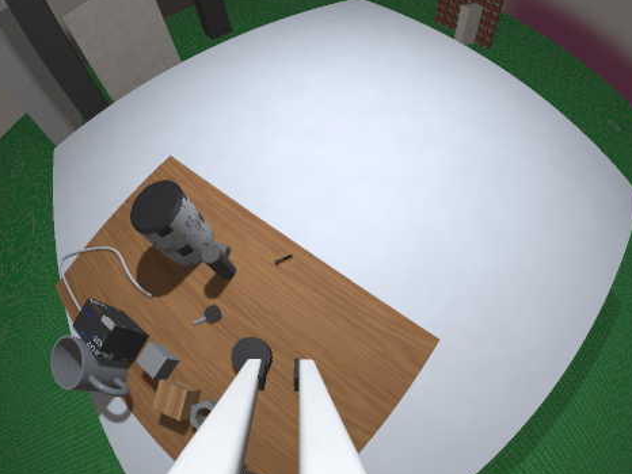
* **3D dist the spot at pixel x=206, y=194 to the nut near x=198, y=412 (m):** 0.318
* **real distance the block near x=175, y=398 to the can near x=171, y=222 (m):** 0.202
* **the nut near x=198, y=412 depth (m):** 0.291
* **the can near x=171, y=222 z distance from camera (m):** 0.300
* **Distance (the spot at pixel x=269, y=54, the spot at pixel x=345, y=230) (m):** 0.509
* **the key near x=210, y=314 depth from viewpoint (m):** 0.355
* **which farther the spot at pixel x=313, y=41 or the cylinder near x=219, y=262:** spot at pixel x=313, y=41
